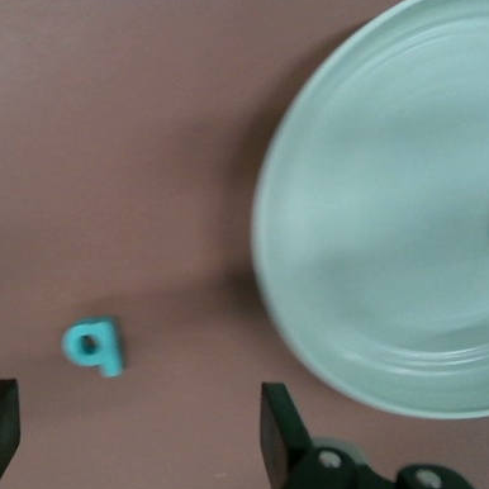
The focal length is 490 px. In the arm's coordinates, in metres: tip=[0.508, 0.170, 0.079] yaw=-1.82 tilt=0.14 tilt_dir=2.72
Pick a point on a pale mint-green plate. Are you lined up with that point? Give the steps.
Pale mint-green plate: pixel (435, 123)
Going straight down, the gripper lands at: (156, 297)
Offset right in the image ≈ 0.126 m
Offset up in the image ≈ 0.085 m
Image right, in the arm's axes = (cos(yaw), sin(yaw)) = (cos(-1.82), sin(-1.82)) = (-0.247, -0.969)
Image up, in the arm's axes = (-sin(yaw), cos(yaw)) = (0.969, -0.247)
Move = offset right × image right + offset up × image up = 0.126 × (-0.247, -0.969) + 0.085 × (0.969, -0.247) = (0.051, -0.143) m
Target = tip + move = (0.508, 0.170) + (0.051, -0.143) = (0.559, 0.027) m
Length of the move = √(0.051² + (-0.143)²) = 0.152 m
Lined up (within 0.02 m)? 0.152 ≥ 0.02, so no
